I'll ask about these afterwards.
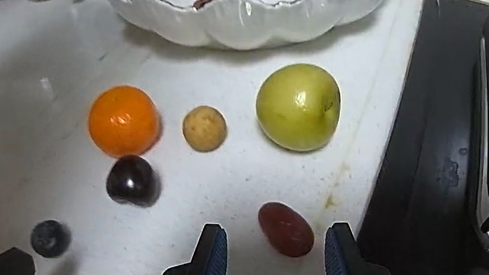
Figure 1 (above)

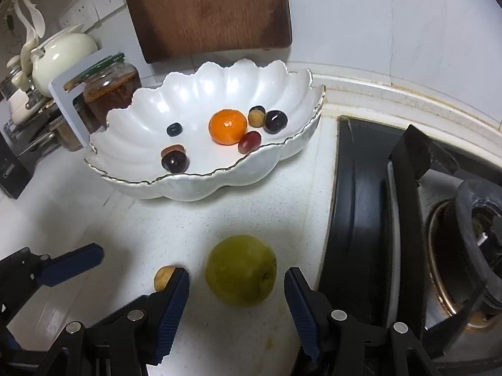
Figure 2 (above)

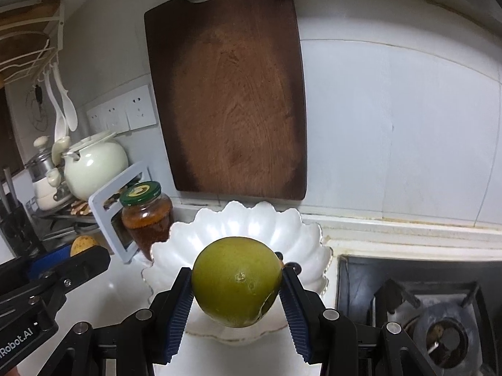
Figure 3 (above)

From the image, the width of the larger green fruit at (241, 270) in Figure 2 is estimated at 46 mm.
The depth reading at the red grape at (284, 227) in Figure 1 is 173 mm.
